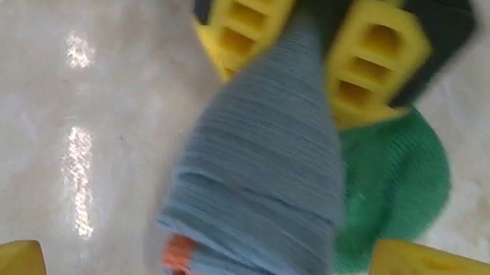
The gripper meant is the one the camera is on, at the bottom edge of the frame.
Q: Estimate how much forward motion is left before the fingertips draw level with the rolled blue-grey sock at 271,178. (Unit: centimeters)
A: 2.7 cm
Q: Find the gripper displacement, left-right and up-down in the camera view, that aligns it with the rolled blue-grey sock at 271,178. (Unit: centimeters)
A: 1.6 cm to the right; 0.1 cm up
